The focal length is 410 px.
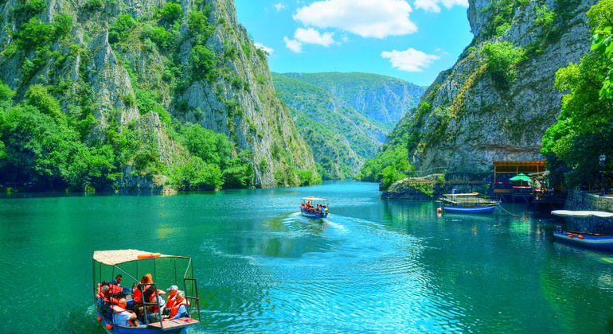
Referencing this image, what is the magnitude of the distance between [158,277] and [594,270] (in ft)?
110

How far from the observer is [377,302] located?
25.7 metres

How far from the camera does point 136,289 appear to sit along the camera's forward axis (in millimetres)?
21734

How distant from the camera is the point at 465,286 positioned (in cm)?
2862

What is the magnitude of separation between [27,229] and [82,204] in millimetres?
30596

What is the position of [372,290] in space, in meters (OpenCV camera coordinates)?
(4.46, 8.40, 27.88)

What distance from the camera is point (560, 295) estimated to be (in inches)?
1041

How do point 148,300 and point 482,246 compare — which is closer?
point 148,300

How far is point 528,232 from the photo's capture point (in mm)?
49969

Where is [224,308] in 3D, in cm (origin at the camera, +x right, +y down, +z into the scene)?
(-486, 841, 2444)

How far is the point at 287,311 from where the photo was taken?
24.0 m

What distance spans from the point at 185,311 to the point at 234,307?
473 cm

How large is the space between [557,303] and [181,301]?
22.1 m

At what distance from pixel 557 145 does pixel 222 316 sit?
5253cm

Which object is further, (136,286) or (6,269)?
(6,269)

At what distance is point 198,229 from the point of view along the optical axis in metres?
51.5

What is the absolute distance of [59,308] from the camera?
23.9 m

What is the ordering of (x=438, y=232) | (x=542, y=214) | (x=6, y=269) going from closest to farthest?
(x=6, y=269)
(x=438, y=232)
(x=542, y=214)

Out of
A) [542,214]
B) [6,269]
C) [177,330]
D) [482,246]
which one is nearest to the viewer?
[177,330]

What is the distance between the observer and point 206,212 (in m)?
69.6

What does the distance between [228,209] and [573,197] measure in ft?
180

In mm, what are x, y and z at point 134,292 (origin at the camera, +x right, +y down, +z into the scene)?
(-9069, 6598, 21609)

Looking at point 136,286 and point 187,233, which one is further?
point 187,233
